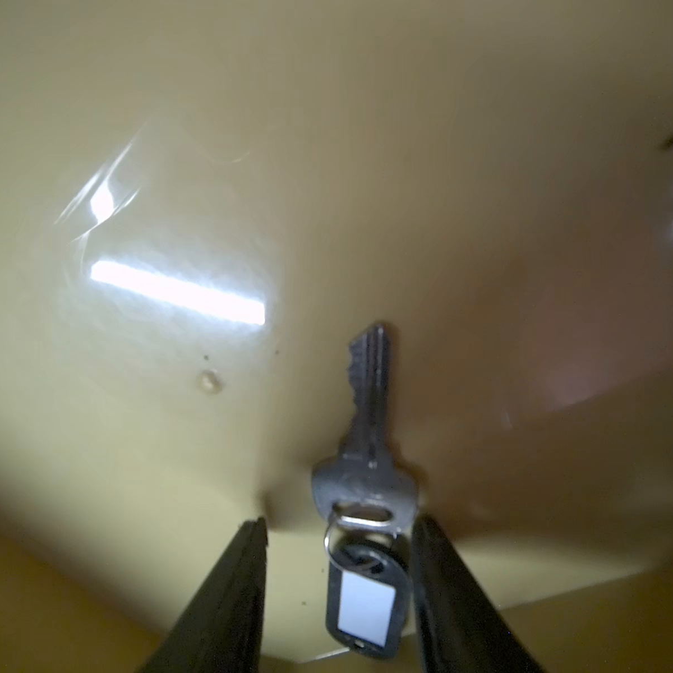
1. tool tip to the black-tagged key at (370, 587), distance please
My estimate: 0.5 inches.
